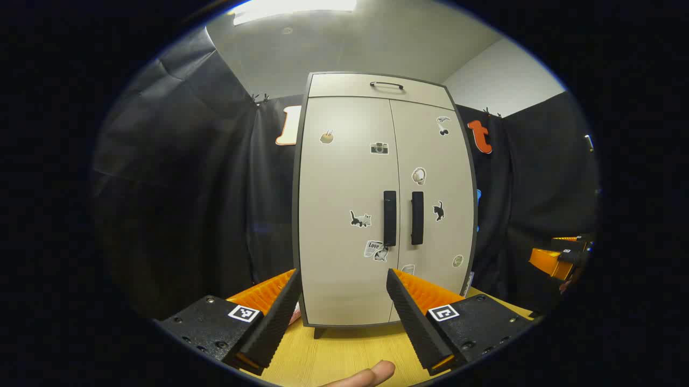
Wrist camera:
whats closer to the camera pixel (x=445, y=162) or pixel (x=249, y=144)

pixel (x=445, y=162)

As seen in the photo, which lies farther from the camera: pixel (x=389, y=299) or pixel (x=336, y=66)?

pixel (x=336, y=66)

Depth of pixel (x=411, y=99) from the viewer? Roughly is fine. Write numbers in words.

forty-four centimetres

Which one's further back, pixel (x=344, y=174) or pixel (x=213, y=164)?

pixel (x=213, y=164)

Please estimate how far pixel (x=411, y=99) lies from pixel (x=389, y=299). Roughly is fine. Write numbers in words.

seventy centimetres

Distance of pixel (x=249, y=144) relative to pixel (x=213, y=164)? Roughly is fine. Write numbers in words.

thirty-four centimetres

